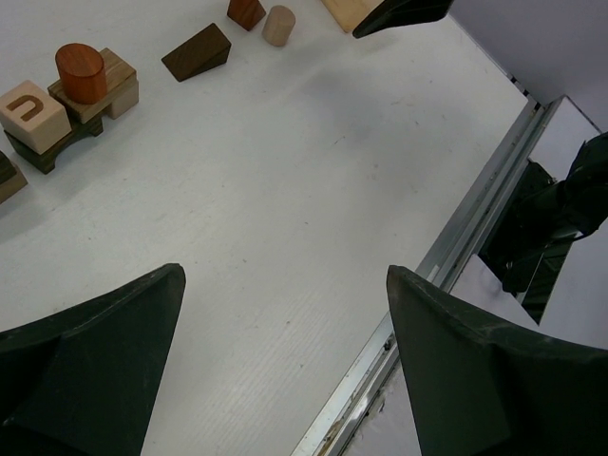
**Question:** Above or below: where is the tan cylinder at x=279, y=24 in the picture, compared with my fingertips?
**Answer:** Above

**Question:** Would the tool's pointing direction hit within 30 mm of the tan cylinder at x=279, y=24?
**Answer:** Nope

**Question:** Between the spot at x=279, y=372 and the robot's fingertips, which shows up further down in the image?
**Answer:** The spot at x=279, y=372

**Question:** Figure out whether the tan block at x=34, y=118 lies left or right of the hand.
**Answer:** left

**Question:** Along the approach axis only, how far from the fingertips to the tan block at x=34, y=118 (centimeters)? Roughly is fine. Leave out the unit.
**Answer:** 13

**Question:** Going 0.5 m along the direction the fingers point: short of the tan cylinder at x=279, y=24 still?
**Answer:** Nope

